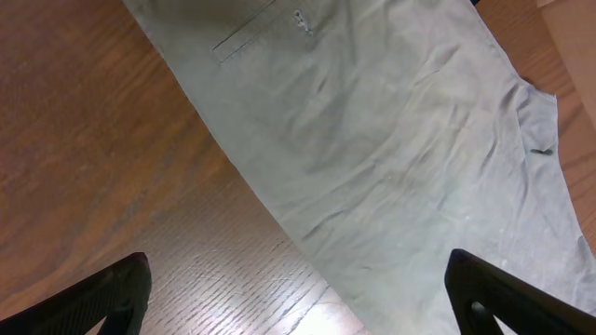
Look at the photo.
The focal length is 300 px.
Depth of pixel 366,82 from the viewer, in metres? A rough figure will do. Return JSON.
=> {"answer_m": 0.25}
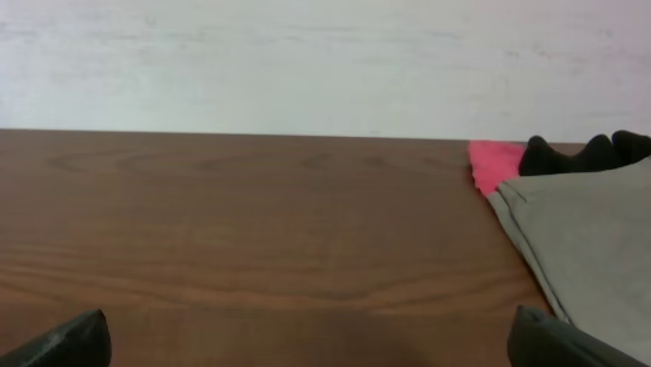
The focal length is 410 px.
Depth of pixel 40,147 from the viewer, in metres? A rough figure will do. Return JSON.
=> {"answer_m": 0.54}
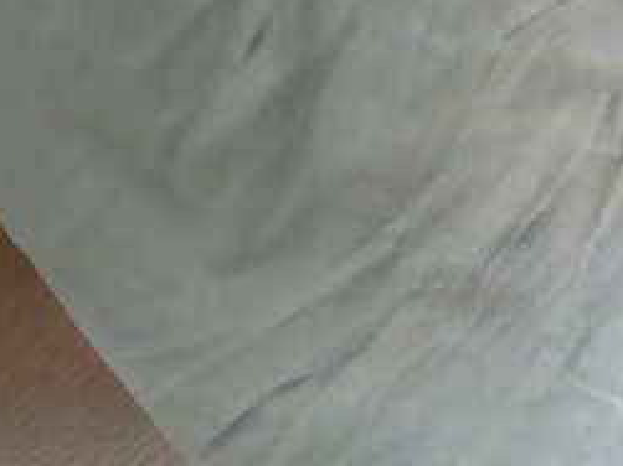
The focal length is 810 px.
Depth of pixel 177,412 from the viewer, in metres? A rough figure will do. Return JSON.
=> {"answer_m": 0.27}
